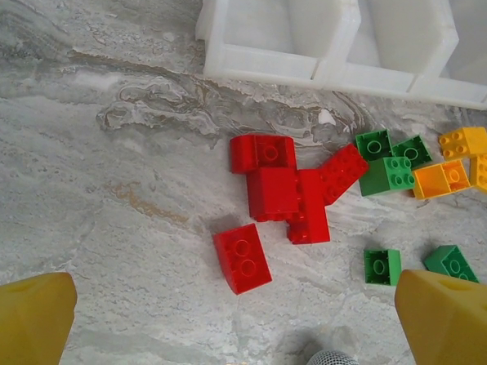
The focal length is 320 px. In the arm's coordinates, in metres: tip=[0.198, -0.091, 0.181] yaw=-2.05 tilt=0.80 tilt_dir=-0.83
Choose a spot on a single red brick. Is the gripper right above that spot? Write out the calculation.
Single red brick: pixel (243, 258)
Spot straight below the gripper: (160, 275)
Gap right in the image ≈ 0.061 m
Gap up in the image ≈ 0.013 m
Image right, in the arm's axes = (cos(yaw), sin(yaw)) = (cos(-2.05), sin(-2.05)) = (-0.461, -0.887)
Image up, in the arm's axes = (-sin(yaw), cos(yaw)) = (0.887, -0.461)
Move = gap right * image right + gap up * image up = 0.061 * (-0.461, -0.887) + 0.013 * (0.887, -0.461) = (-0.017, -0.060) m
Target = tip + move = (0.198, -0.091) + (-0.017, -0.060) = (0.181, -0.151) m
Length of the move = sqrt((-0.017)^2 + (-0.060)^2) = 0.062 m
Lined up (within 0.02 m)? 0.062 >= 0.02, so no
